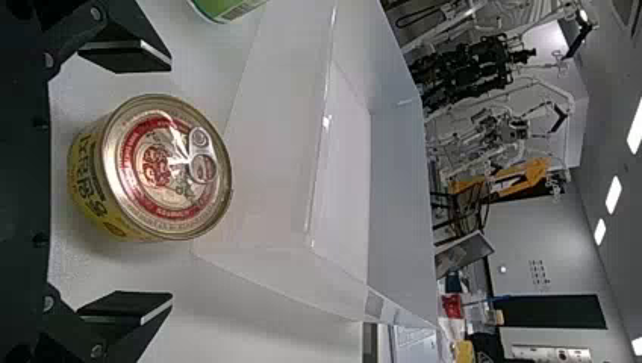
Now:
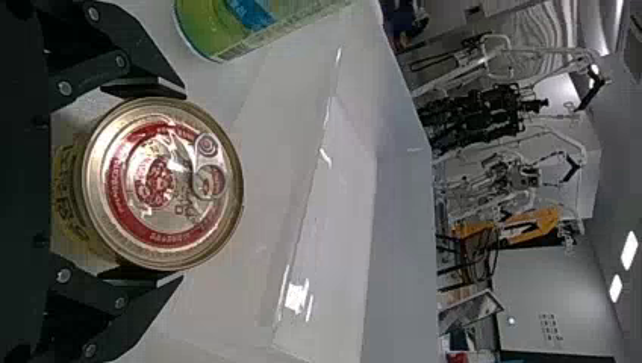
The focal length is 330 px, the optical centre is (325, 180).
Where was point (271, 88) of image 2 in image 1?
[272, 45]
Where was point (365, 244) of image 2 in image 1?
[364, 192]
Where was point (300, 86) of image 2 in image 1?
[301, 41]
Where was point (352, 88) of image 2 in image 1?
[343, 44]
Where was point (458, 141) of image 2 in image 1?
[447, 97]
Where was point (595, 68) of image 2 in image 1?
[583, 14]
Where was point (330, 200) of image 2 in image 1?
[331, 152]
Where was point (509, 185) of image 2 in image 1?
[499, 138]
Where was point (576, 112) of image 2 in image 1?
[563, 60]
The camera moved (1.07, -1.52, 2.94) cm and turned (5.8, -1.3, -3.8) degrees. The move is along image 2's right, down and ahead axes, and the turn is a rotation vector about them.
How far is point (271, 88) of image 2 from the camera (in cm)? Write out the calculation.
Match in image 1: (272, 45)
Lens distortion: small
Corrected for the turn = (272, 45) rotated by (-5.8, 1.3, 3.8) degrees = (289, 80)
Shift in x = 289 − 271 = 18 px
Pixels from centre = 289 − 325 = -36 px
Depth = (focal length × move right − pixels from centre × move ahead) / shift = (330 × 1.07 − (-36) × 2.94) / 18 = (353.1 − (-105.84)) / 18 = 458.94 / 18 = 25.5 cm
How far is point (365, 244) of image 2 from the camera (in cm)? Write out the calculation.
Match in image 1: (364, 192)
Lens distortion: small
Corrected for the turn = (364, 192) rotated by (-5.8, 1.3, 3.8) degrees = (370, 229)
Shift in y = 229 − 244 = -15 px
Pixels from centre = 229 − 180 = 49 px
Depth = (focal length × move down − pixels from centre × move ahead) / shift = (330 × (-1.52) − 49 × 2.94) / (-15) = (-501.6 − 144.06) / (-15) = -645.66 / (-15) = 43.0 cm
